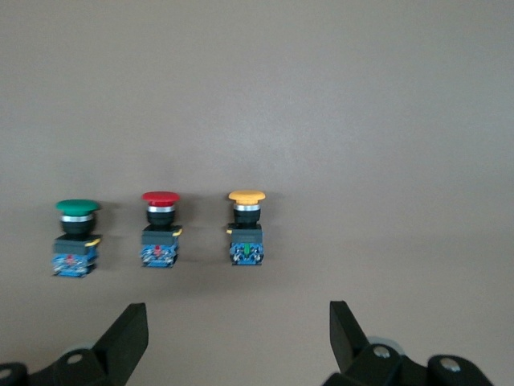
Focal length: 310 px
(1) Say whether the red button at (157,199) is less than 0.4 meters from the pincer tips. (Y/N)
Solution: Y
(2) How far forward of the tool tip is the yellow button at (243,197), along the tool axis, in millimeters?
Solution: Around 169 millimeters
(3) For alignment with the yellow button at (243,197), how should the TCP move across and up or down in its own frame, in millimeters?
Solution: Left 3 millimeters; up 37 millimeters
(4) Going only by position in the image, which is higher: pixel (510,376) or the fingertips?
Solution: The fingertips
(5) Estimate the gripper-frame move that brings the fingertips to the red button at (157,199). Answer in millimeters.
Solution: Left 91 millimeters; up 37 millimeters; forward 159 millimeters
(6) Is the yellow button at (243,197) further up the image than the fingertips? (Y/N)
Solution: Y
